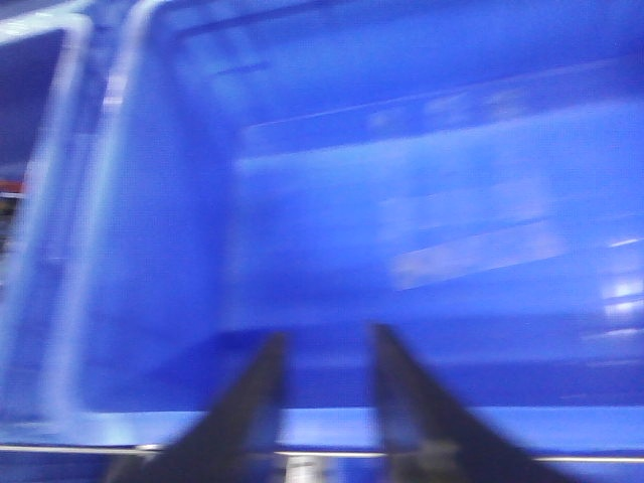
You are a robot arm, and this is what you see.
Prompt: Estimate the distance from the camera to the point at (236, 20). Round it.
Response: 40 cm from the camera.

Prompt: Does the camera see the point at (621, 299) at a greater distance than the point at (343, 94)? (yes/no)
Response: no

Prompt: Let me know the depth of the point at (160, 163). Round it.
Response: Depth: 37 cm.

Prompt: What's the depth to the point at (410, 430)? Round it.
Response: The camera is 8 cm from the point at (410, 430).

Prompt: Pick the nearer of the point at (608, 340) and the point at (381, 309).
Response: The point at (608, 340) is the nearer one.

Prompt: How far do you reckon the point at (343, 94) is from the point at (608, 340)? Round it.
Response: Estimated: 30 cm.

